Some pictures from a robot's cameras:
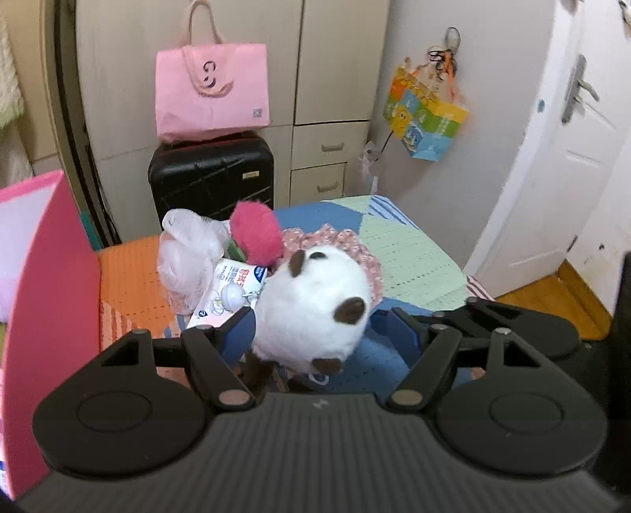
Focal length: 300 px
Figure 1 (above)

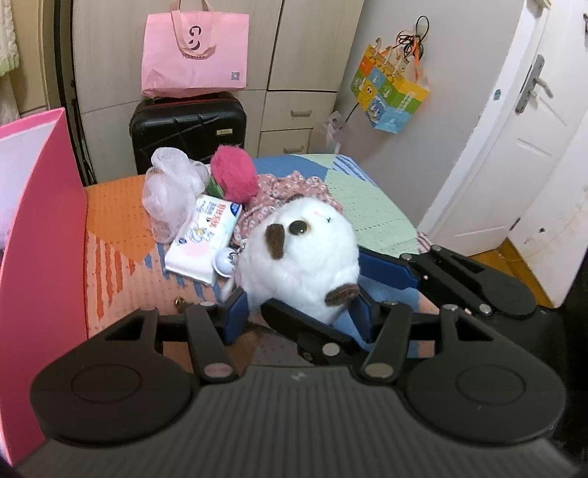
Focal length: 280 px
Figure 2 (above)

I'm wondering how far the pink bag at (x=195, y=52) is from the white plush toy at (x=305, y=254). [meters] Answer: 0.756 metres.
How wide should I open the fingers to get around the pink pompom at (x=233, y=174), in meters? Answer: 0.037 metres.
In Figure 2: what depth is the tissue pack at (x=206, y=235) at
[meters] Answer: 0.207 metres.
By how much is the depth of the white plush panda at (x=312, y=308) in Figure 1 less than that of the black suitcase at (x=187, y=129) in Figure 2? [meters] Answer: 0.530 metres.
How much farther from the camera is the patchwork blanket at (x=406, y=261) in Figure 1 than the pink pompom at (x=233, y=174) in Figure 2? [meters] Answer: 0.059 metres.
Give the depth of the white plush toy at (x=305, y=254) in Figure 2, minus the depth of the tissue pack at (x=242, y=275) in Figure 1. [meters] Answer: -0.091 metres.
